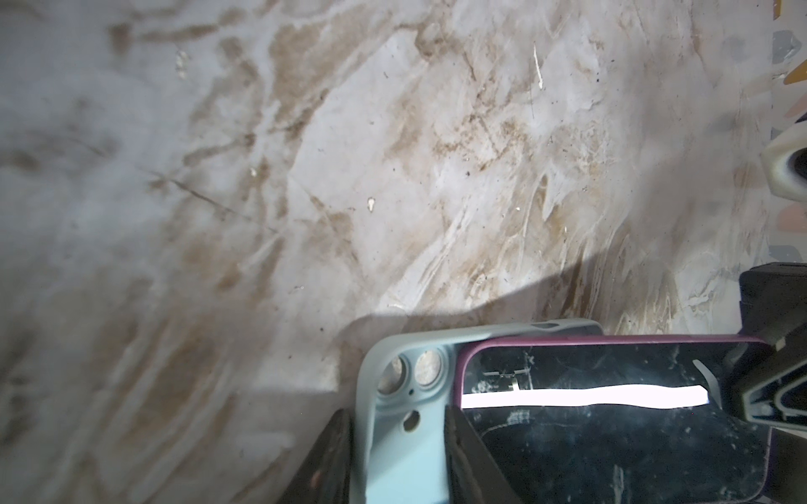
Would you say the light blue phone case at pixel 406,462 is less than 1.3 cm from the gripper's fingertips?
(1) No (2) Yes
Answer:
1
